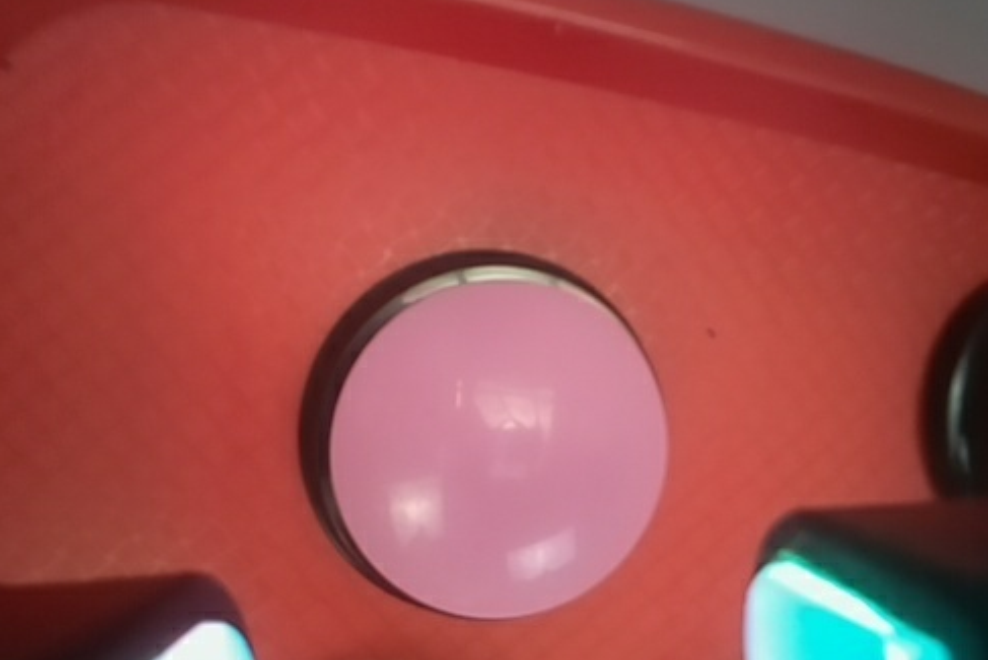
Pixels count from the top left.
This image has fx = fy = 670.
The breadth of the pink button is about 7.8 cm.
